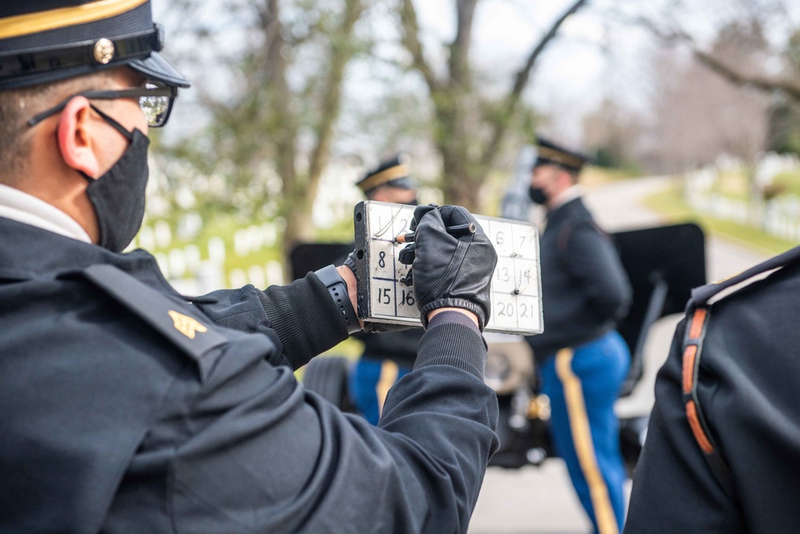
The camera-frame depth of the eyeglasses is 114.4 centimetres.
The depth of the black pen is 122.9 centimetres.
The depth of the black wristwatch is 131.2 centimetres.
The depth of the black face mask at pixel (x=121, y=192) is 110.1 centimetres.
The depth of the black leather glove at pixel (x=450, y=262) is 120.2 centimetres.
